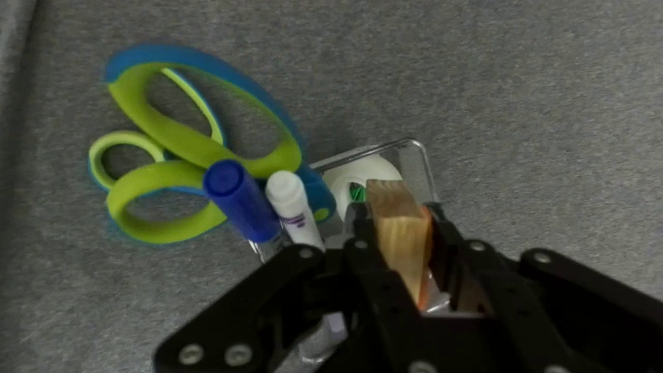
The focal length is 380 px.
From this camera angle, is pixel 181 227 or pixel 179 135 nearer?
pixel 179 135

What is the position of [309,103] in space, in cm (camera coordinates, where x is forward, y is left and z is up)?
(26.2, 1.5, 5.8)

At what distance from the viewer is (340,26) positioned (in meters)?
0.26

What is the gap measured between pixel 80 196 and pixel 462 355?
24.3 centimetres

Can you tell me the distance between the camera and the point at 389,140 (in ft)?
0.92

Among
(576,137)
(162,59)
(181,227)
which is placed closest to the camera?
(162,59)

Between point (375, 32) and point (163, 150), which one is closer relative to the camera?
point (163, 150)

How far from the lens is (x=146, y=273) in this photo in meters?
0.26

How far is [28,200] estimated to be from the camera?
231mm

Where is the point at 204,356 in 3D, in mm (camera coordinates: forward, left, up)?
(80, 27, -35)

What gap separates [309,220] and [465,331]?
9.1 centimetres

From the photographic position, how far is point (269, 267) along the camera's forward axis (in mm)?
113

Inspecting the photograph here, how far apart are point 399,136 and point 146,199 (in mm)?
181

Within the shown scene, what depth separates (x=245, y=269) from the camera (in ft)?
0.89

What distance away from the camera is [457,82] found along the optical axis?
0.29 metres

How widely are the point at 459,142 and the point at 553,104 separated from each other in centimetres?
9.1

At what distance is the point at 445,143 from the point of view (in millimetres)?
292

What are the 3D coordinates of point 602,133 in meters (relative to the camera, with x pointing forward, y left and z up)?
(0.328, -0.234, 0.048)

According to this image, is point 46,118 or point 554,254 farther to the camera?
point 46,118

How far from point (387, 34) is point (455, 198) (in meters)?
0.14

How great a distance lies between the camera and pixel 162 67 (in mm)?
120

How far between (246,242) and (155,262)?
0.06 m

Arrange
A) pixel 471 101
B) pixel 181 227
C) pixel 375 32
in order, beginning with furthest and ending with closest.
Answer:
1. pixel 471 101
2. pixel 375 32
3. pixel 181 227
